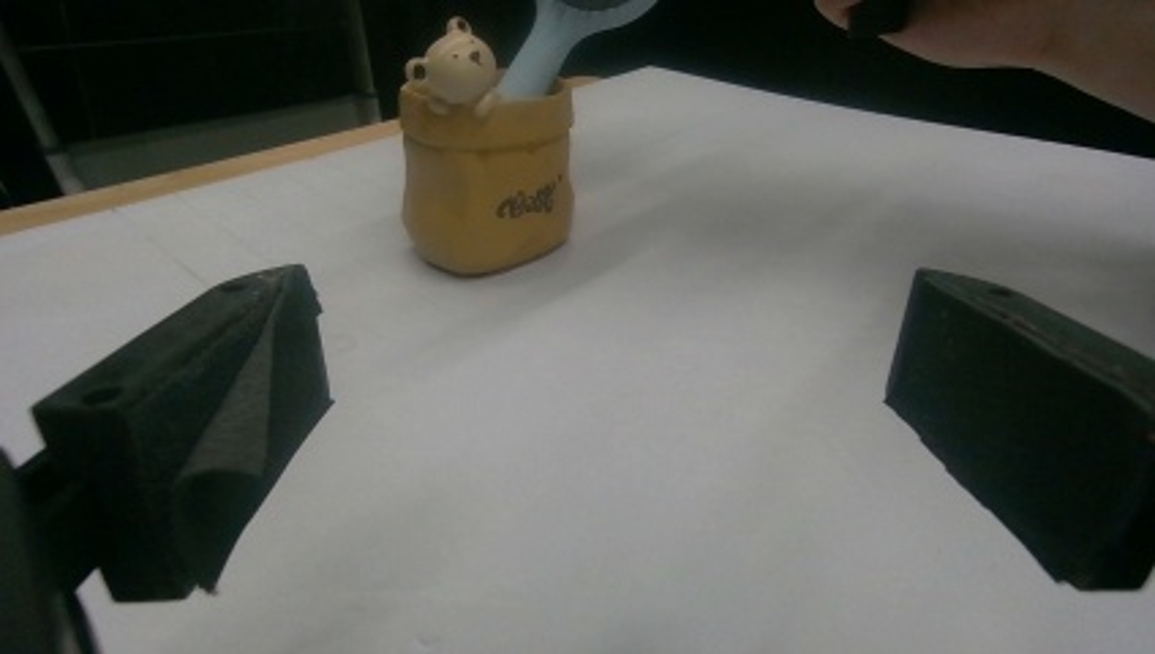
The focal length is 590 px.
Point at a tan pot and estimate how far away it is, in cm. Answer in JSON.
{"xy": [486, 211], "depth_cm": 36.6}
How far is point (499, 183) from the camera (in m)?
0.362
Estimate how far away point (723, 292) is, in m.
0.365
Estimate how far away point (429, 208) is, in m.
0.369
